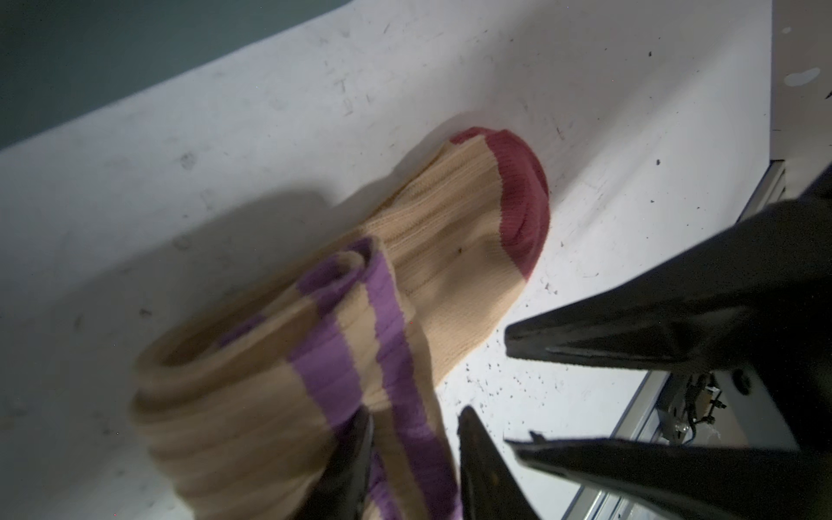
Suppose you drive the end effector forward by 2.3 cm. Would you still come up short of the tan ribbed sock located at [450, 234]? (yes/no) yes
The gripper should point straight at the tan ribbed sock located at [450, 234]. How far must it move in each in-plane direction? right 2 cm; up 4 cm
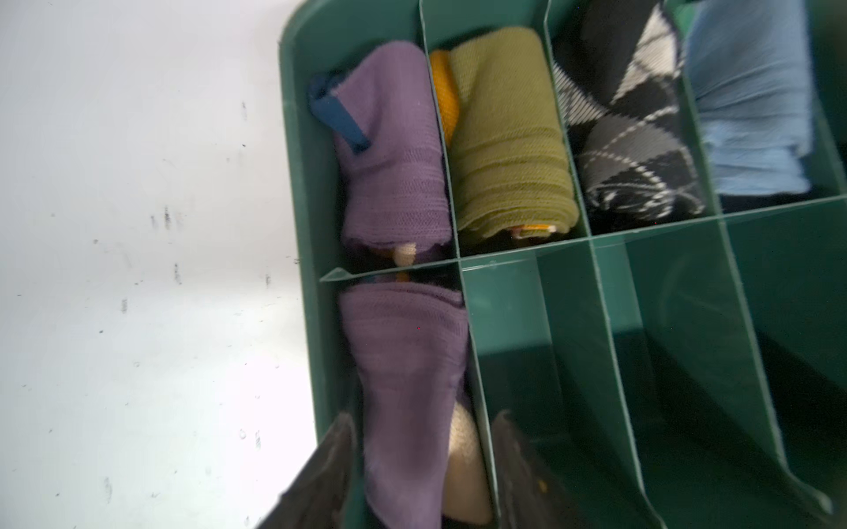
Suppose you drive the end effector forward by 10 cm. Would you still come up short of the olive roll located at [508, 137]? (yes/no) no
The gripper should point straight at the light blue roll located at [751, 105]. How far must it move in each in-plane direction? right 14 cm; up 9 cm
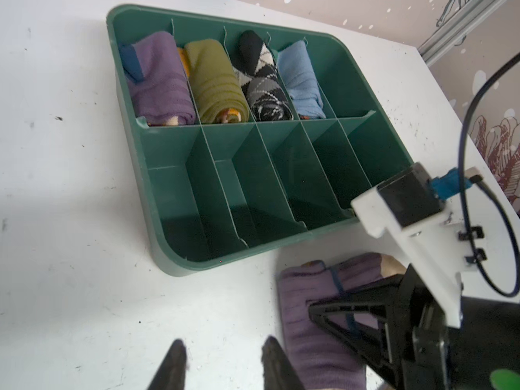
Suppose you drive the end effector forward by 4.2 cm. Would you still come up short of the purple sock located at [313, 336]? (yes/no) yes
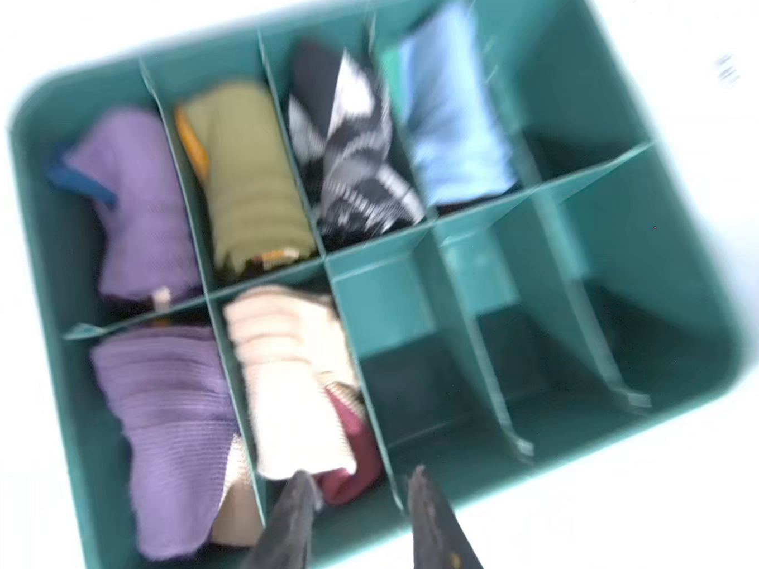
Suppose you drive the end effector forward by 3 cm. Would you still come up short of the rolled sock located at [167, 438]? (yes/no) yes
